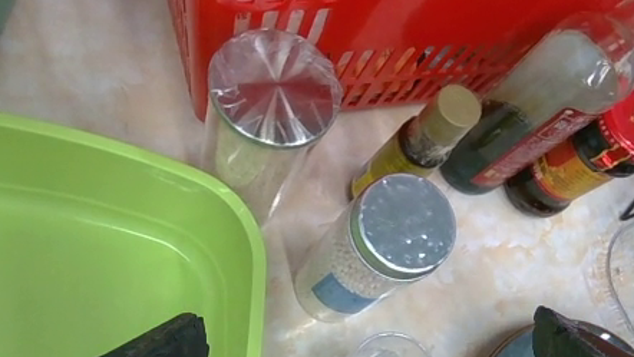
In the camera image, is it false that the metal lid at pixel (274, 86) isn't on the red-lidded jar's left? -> yes
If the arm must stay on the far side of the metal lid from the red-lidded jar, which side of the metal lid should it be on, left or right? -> left
